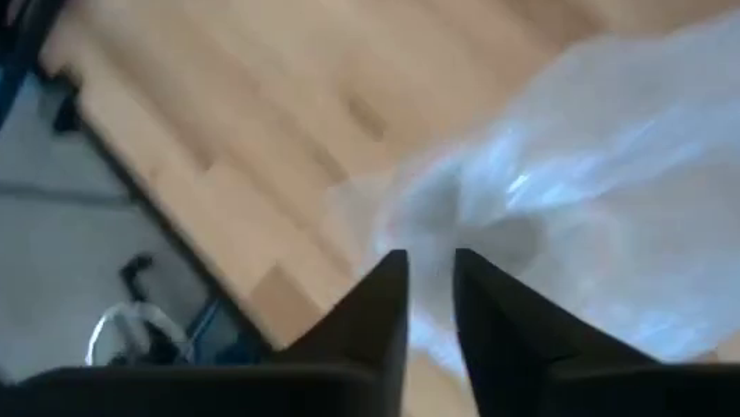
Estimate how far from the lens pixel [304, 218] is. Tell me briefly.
Pixel [304, 218] appears at a camera distance of 33.3 cm.
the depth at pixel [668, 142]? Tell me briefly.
From the viewpoint of this photo, pixel [668, 142] is 23.1 cm away.
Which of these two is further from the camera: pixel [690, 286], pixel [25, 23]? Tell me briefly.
Looking at pixel [690, 286] and pixel [25, 23], the one further back is pixel [25, 23].
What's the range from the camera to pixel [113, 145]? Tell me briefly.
Pixel [113, 145] lies at roughly 40.0 cm from the camera.
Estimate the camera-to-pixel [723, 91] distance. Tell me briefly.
The camera is separated from pixel [723, 91] by 22.0 cm.
